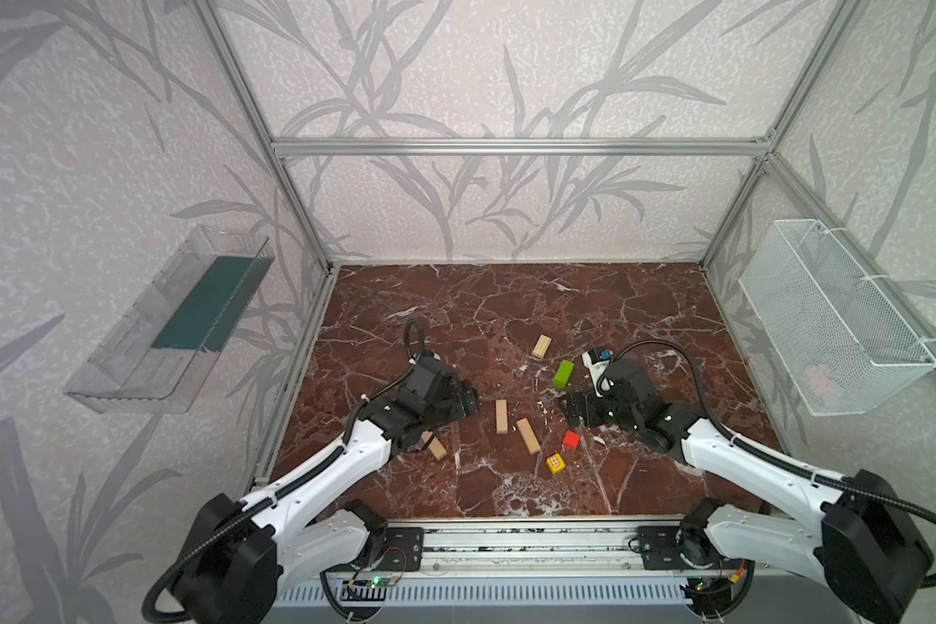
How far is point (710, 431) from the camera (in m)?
0.57
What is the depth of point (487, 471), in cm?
85.2
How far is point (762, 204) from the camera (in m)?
1.04
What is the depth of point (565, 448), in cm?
87.8
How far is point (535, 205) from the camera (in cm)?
113.4
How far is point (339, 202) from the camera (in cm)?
110.8
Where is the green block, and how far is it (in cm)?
(563, 372), 97.8 cm
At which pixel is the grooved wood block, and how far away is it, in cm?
(544, 341), 104.6 cm
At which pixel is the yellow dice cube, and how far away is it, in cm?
(556, 463), 84.0 cm
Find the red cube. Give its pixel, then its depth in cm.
(571, 439), 88.7 cm
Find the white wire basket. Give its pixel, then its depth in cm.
(823, 347), 80.8 cm
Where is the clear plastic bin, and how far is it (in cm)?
(153, 356), 64.8 cm
